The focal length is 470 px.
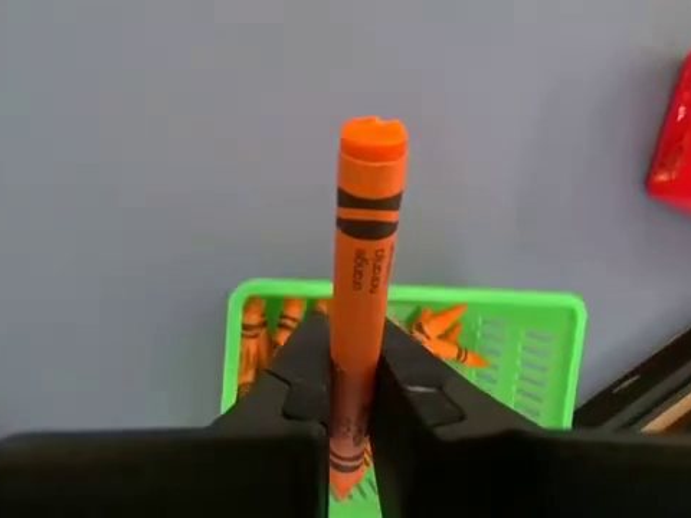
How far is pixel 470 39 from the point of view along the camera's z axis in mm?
240

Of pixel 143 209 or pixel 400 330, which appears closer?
pixel 400 330

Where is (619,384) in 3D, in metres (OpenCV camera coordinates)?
(0.166, 0.077, 0.300)

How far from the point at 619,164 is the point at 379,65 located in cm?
16.1

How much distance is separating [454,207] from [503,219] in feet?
0.103

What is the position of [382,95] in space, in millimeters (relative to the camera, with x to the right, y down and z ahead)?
(17, -78, 224)

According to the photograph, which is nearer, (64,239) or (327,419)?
(327,419)

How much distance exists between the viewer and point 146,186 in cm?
18.8

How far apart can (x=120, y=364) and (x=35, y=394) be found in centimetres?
3.4

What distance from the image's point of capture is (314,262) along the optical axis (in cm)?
22.0

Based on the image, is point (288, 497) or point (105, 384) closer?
point (288, 497)

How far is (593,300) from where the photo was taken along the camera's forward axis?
0.946 ft

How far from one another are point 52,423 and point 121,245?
0.261ft

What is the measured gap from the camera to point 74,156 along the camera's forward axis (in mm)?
177

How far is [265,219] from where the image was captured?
209 millimetres

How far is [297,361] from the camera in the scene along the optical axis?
0.250ft

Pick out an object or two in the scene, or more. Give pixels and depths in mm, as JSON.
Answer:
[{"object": "orange crayon", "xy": [366, 246], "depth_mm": 65}, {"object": "green tray", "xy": [523, 353], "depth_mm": 228}]

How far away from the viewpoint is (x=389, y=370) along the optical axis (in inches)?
3.04
